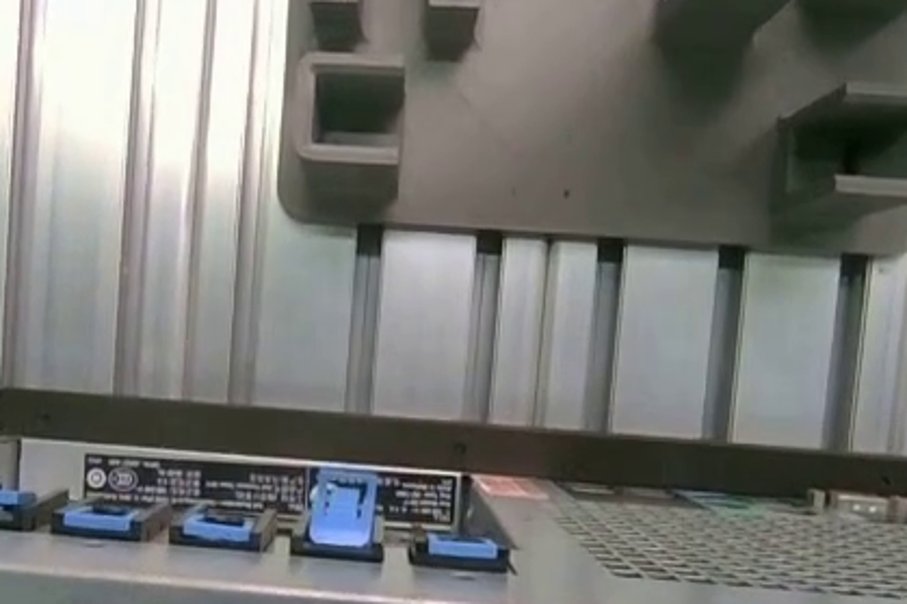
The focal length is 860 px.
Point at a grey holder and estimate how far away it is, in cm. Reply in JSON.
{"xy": [862, 150], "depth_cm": 26.0}
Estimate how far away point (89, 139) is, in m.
0.287
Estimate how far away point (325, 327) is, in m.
0.288
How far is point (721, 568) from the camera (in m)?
0.159
